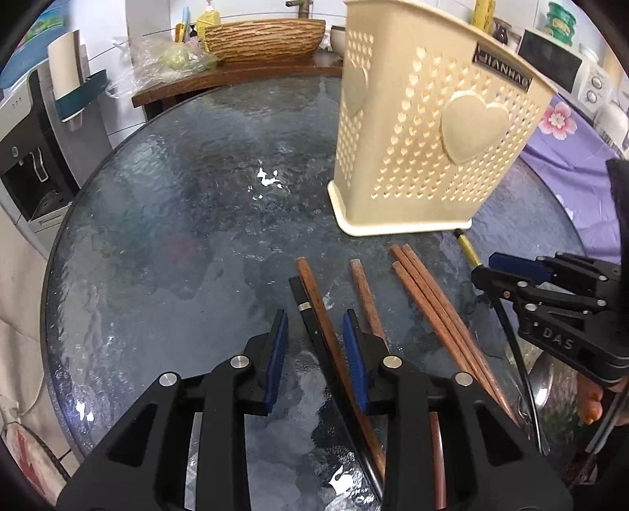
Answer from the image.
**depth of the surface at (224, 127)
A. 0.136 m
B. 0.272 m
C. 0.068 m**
B

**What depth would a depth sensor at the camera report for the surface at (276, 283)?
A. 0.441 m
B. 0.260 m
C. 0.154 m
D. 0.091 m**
C

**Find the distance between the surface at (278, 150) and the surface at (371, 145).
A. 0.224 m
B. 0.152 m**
B

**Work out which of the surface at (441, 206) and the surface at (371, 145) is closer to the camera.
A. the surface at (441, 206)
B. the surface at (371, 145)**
B

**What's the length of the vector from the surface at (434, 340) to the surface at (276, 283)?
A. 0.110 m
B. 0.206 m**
A

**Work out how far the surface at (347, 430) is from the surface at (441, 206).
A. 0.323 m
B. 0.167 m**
B

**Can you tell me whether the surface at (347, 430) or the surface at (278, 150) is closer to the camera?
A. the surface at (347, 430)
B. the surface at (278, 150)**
A

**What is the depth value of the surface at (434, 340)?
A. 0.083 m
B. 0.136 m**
B

